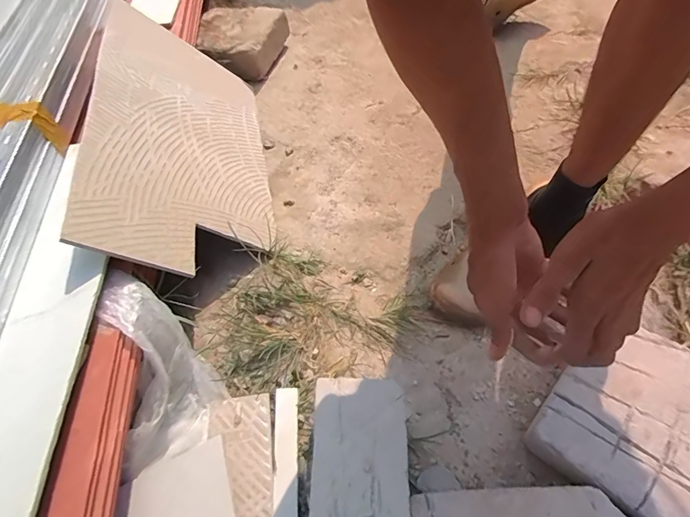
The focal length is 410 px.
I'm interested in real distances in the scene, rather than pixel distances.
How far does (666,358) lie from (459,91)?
0.424 m

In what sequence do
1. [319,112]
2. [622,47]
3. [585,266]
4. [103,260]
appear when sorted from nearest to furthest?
[585,266] → [622,47] → [103,260] → [319,112]

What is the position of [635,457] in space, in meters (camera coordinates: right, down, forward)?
(0.314, 0.216, 0.441)

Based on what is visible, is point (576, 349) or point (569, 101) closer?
point (576, 349)

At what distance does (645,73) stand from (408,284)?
0.401 meters

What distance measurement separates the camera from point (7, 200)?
49.7cm

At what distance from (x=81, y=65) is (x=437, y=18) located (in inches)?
27.25

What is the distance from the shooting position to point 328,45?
1076 millimetres

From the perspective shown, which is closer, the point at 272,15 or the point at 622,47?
the point at 622,47

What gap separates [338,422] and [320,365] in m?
0.125

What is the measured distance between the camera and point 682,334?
0.561 meters

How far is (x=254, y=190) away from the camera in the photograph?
2.498 ft

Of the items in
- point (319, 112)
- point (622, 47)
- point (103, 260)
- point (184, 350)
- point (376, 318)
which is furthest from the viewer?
point (319, 112)

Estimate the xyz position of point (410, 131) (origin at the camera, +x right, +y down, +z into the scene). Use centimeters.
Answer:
(13.4, -26.2, 83.7)

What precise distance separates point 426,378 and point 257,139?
58.8 centimetres

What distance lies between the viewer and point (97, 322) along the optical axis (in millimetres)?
475

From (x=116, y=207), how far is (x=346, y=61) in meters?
0.727

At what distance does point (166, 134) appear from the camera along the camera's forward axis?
2.185ft

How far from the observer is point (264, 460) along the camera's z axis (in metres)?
0.505

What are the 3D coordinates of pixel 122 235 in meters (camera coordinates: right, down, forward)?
(-0.277, -0.029, 0.508)

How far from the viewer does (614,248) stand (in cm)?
32.4

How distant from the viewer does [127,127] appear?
1.999ft

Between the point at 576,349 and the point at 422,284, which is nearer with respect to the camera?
the point at 576,349
